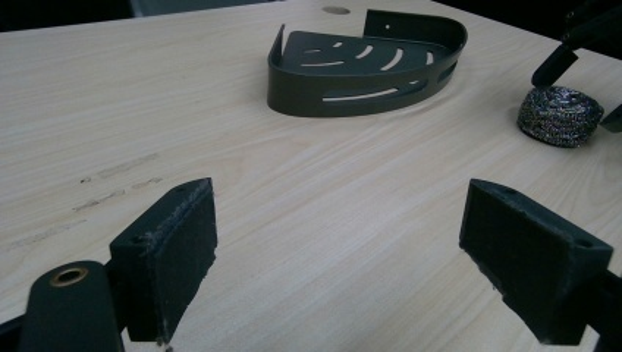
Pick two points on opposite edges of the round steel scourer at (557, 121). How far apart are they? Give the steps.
Real size ≈ 5.3 cm
Edges: (550, 144), (568, 88)
Size in pixels = √((568 − 550)² + (144 − 88)²) = 59 px
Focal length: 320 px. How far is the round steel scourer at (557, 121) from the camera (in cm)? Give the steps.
Distance from the camera = focal length × real size / size in pixels = 320 × 5.3 / 59 = 28.7 cm
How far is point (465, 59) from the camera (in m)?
0.421
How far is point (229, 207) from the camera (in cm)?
20.6
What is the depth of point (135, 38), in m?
0.385
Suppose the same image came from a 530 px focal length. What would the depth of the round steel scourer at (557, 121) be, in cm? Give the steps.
Distance from the camera = focal length × real size / size in pixels = 530 × 5.3 / 59 = 47.6 cm
